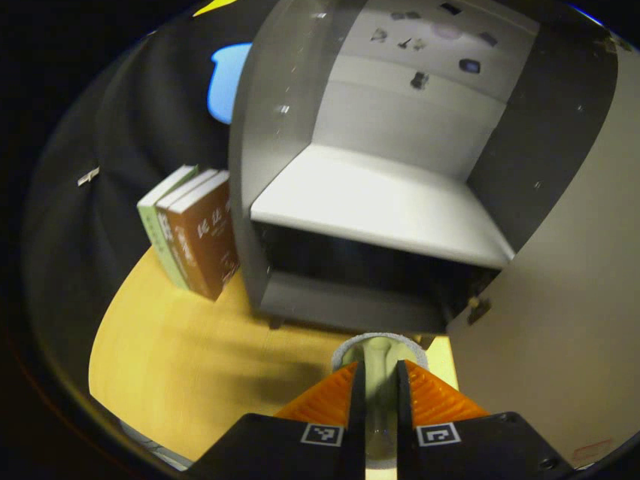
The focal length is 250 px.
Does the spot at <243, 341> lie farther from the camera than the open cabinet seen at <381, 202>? Yes
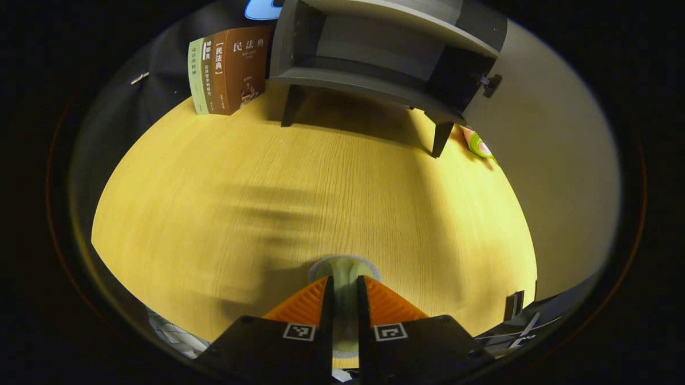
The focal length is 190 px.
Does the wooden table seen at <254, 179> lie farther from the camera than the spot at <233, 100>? No
